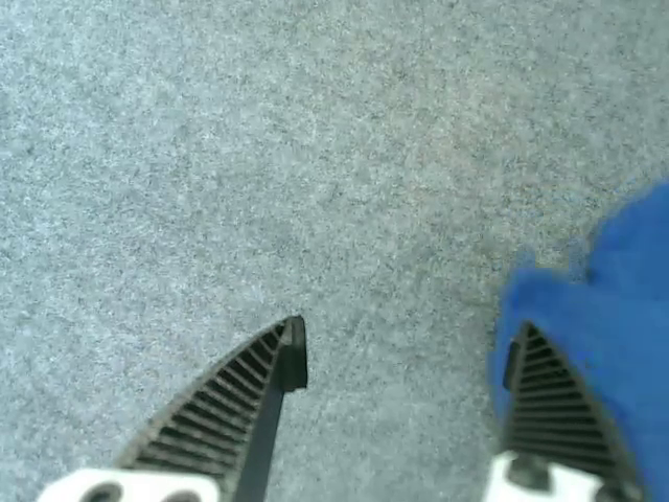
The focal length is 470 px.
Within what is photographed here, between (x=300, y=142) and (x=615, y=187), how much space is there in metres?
0.215

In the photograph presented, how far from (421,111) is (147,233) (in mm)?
201

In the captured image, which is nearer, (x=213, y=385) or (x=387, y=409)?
(x=213, y=385)

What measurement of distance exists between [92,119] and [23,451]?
0.701 feet

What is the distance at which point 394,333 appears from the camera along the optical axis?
0.985 ft

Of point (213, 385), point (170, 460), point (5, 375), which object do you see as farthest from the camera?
point (5, 375)

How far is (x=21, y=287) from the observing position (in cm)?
29.9

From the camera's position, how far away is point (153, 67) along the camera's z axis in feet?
1.076

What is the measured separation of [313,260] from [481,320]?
115mm

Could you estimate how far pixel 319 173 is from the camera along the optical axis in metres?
0.317

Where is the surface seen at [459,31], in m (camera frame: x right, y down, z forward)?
(0.089, -0.156, 0.336)

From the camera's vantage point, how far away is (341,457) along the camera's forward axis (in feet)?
0.940

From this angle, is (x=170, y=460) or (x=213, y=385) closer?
(x=170, y=460)

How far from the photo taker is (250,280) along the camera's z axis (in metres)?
0.304

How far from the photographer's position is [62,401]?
0.288 m

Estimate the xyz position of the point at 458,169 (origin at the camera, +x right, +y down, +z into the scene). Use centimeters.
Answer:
(8.4, -5.5, 31.9)

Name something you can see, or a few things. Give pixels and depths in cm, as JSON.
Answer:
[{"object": "blue shirt", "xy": [617, 272], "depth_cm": 29.9}]

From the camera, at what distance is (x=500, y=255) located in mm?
311
